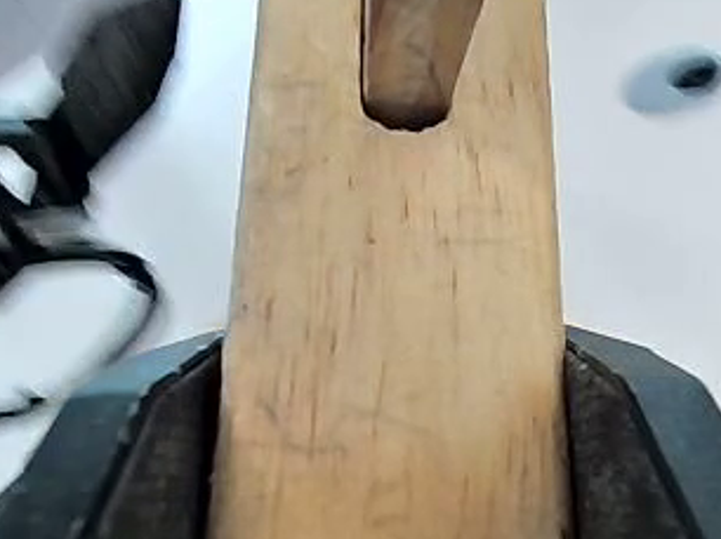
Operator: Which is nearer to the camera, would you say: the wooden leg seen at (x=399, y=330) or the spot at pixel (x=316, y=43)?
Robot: wooden leg seen at (x=399, y=330)
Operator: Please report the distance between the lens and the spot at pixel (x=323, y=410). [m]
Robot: 0.080
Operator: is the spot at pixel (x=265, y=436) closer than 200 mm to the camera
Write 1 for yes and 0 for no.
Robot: 1
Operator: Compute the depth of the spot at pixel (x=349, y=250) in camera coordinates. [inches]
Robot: 3.5
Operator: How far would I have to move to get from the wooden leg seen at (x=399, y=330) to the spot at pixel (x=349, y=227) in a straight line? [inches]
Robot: 0.6
